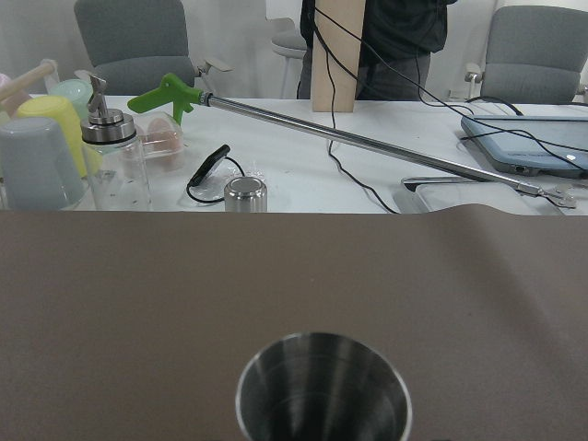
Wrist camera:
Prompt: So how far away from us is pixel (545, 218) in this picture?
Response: 42.1 centimetres

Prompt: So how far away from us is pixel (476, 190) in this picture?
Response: 60.6 centimetres

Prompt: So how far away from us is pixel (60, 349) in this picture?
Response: 27.0 centimetres

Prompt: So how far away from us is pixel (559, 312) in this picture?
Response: 31.1 centimetres

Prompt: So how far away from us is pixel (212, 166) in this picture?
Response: 62.5 centimetres

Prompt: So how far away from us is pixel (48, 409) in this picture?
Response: 23.6 centimetres

